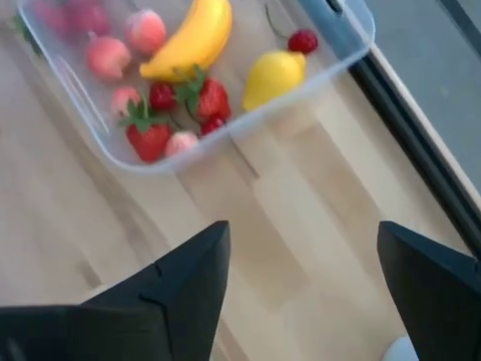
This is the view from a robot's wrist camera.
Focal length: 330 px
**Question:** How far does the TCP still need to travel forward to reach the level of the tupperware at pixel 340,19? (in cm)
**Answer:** 18.4 cm.

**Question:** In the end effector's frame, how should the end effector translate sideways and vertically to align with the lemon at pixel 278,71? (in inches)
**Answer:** Left by 0.6 in and up by 1.8 in.

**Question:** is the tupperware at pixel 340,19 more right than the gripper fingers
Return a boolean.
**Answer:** True

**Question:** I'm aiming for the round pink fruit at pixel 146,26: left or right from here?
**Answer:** Left.

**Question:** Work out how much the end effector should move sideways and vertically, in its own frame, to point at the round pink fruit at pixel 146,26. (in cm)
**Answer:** Left by 11.5 cm and up by 7.9 cm.

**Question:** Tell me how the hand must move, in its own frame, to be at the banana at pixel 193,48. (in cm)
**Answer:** Left by 8.0 cm, up by 6.3 cm and forward by 17.2 cm.

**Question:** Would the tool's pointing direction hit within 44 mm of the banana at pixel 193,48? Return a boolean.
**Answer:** False

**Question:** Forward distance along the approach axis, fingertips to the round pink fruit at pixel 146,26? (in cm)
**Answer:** 17.4 cm.

